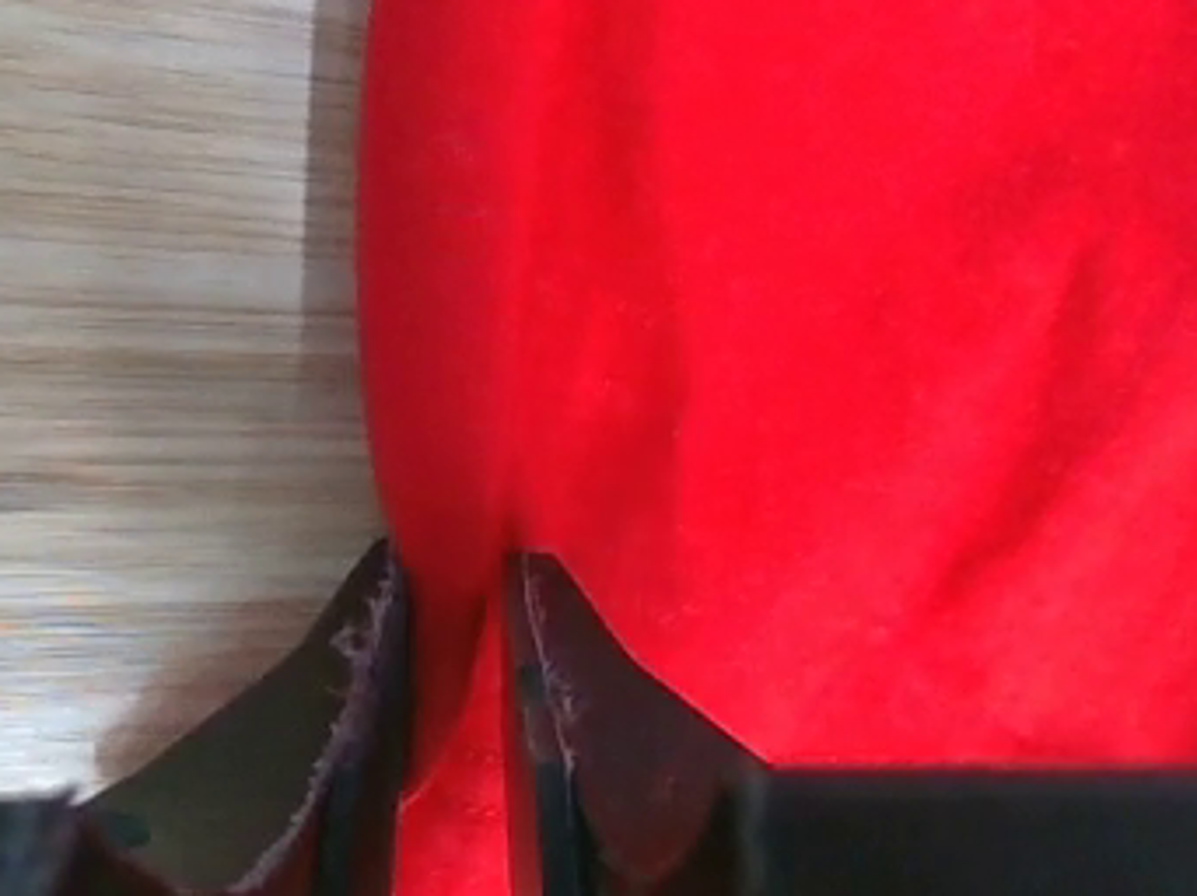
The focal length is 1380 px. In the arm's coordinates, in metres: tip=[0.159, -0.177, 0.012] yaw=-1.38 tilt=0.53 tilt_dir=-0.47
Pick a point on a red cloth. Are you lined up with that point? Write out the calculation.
Red cloth: at (988, 134)
Spot straight below the gripper: (458, 574)
Error right in the picture ≈ 0.060 m
Error up in the picture ≈ 0.043 m
Picture right, in the arm's axes = (cos(yaw), sin(yaw)) = (cos(-1.38), sin(-1.38)) = (0.190, -0.982)
Picture up, in the arm's axes = (-sin(yaw), cos(yaw)) = (0.982, 0.190)
Move = error right × picture right + error up × picture up = 0.060 × (0.190, -0.982) + 0.043 × (0.982, 0.190) = (0.054, -0.051) m
Target = tip + move = (0.159, -0.177) + (0.054, -0.051) = (0.213, -0.228) m
Length of the move = √(0.054² + (-0.051)²) = 0.074 m
Lined up (within 0.02 m)? 0.074 ≥ 0.02, so no
